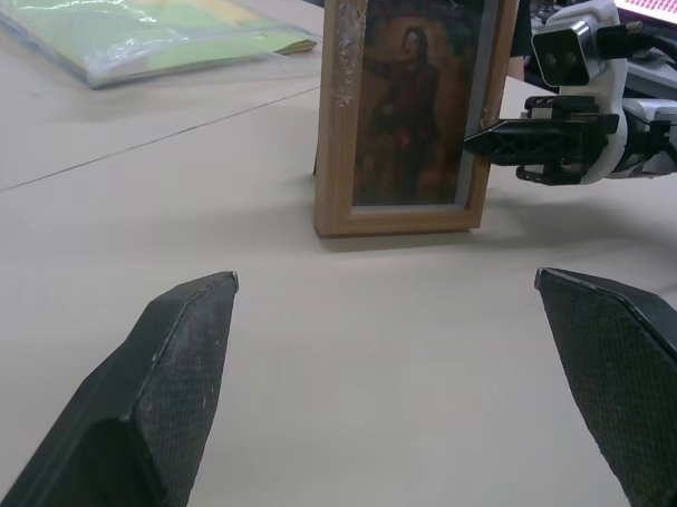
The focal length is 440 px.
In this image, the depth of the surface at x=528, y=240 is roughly 33 cm.
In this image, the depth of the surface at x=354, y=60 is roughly 24 cm.
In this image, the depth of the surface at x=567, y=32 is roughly 26 cm.
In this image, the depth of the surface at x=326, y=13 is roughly 24 cm.
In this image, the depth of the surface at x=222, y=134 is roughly 36 cm.
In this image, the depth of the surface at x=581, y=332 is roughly 8 cm.
